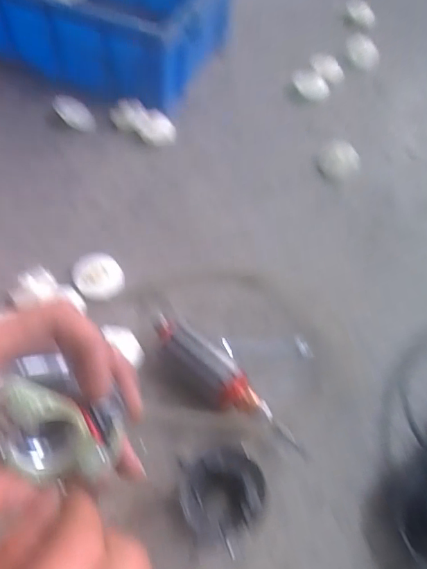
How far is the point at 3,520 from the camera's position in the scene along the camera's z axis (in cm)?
18.2

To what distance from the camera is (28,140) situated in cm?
71.2

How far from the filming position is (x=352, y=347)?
1.712 ft

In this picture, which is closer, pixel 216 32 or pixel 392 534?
pixel 392 534

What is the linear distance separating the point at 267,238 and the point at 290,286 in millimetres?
94

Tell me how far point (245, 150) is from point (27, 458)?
57.9 cm

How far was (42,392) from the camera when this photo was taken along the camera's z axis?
0.612 feet

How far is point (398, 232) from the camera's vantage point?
2.064ft

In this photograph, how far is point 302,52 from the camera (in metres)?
1.143

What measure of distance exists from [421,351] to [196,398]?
277mm

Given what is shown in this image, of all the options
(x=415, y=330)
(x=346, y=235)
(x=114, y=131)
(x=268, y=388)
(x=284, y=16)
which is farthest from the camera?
(x=284, y=16)

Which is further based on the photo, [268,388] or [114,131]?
[114,131]

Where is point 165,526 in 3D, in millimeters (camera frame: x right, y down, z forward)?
(-45, 228, 411)

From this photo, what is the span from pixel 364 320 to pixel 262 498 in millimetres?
262

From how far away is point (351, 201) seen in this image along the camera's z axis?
25.68 inches

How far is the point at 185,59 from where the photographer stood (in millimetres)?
716

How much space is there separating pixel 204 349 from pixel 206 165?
1.096 feet

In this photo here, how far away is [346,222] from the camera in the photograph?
0.630 meters

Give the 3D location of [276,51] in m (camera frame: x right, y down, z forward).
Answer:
(0.165, -0.612, 1.147)

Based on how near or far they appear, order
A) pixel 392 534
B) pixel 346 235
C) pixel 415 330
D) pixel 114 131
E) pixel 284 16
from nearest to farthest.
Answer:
pixel 392 534 < pixel 415 330 < pixel 346 235 < pixel 114 131 < pixel 284 16

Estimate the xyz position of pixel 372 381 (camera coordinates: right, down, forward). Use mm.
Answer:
(181, 110, 497)

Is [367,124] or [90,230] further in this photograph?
[367,124]

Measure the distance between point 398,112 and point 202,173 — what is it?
36.2 cm
